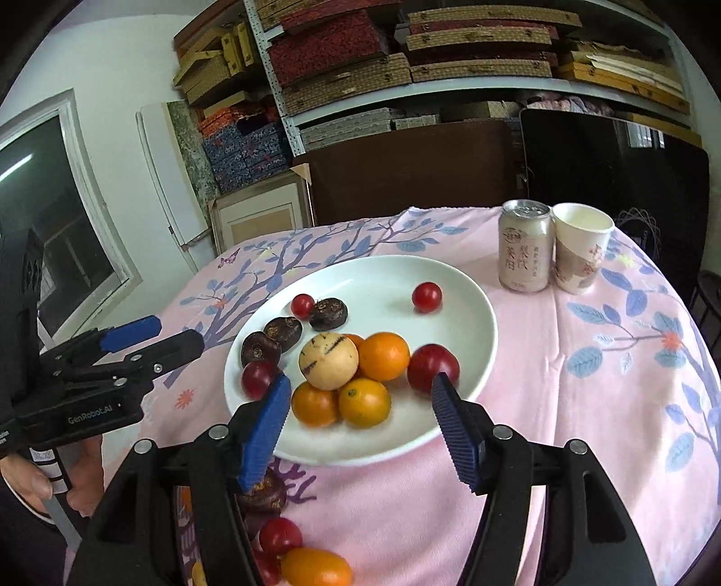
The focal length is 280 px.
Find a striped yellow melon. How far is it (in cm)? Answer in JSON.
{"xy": [329, 363], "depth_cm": 17.2}
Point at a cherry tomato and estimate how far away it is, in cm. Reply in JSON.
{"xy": [280, 535], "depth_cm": 12.3}
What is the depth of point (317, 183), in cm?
108.2
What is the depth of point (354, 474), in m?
0.17
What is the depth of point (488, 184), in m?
0.86
